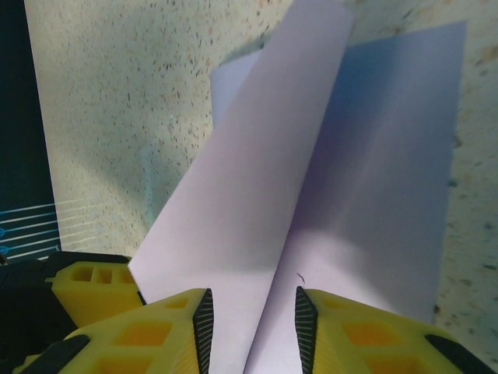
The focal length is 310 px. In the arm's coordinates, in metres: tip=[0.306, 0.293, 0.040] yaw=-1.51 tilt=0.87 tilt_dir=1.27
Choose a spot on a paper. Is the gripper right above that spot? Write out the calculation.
Paper: at (216, 237)
Going straight down, the gripper lands at: (316, 272)
Error right in the picture ≈ -0.018 m
Error up in the picture ≈ 0.016 m
Picture right, in the arm's axes = (cos(yaw), sin(yaw)) = (cos(-1.51), sin(-1.51)) = (0.061, -0.998)
Picture up, in the arm's axes = (-sin(yaw), cos(yaw)) = (0.998, 0.061)
Move = error right · picture right + error up · picture up = -0.018 · (0.061, -0.998) + 0.016 · (0.998, 0.061) = (0.015, 0.019) m
Goal = tip + move = (0.306, 0.293) + (0.015, 0.019) = (0.321, 0.312) m
Length of the move = √(0.015² + 0.019²) = 0.024 m
Lined up (within 0.02 m)? 0.024 ≥ 0.02, so no
